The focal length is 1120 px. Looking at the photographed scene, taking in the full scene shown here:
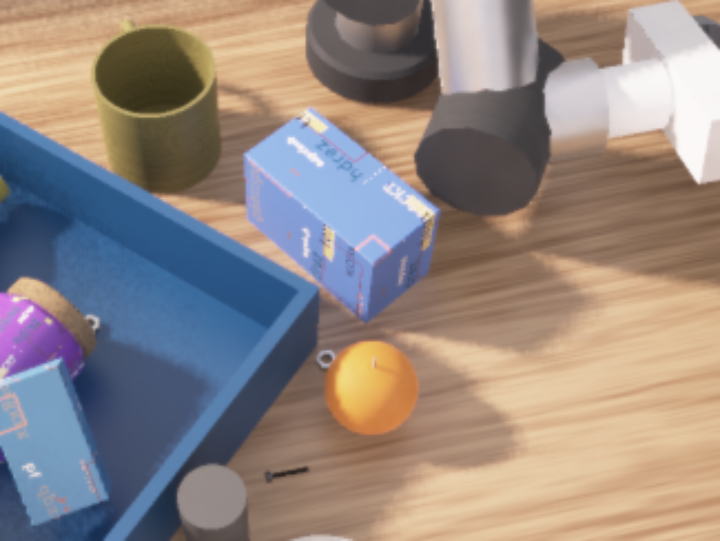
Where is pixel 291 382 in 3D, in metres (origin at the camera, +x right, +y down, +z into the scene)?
(-0.048, 0.078, 0.776)

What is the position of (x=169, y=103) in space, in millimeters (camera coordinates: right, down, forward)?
(-154, -135, 906)

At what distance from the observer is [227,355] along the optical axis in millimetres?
781

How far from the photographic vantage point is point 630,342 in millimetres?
810

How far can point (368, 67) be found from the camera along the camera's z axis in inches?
35.33

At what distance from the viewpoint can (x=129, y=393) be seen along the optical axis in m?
0.760

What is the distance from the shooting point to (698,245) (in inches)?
33.91

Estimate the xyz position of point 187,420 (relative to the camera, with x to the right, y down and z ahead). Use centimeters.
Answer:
(-11.8, 10.2, 75.1)

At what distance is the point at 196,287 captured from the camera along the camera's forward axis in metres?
0.811

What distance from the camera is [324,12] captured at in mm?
929

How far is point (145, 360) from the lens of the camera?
0.776 m

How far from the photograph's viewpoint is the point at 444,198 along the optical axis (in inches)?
32.28
